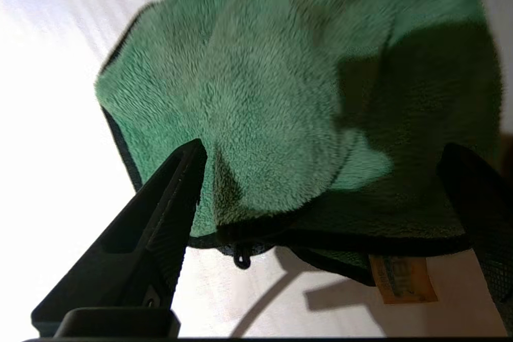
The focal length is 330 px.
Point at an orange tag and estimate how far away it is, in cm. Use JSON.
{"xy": [402, 286], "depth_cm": 17.4}
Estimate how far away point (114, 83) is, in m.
0.152
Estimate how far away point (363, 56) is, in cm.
11.7
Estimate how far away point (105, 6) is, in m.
0.167
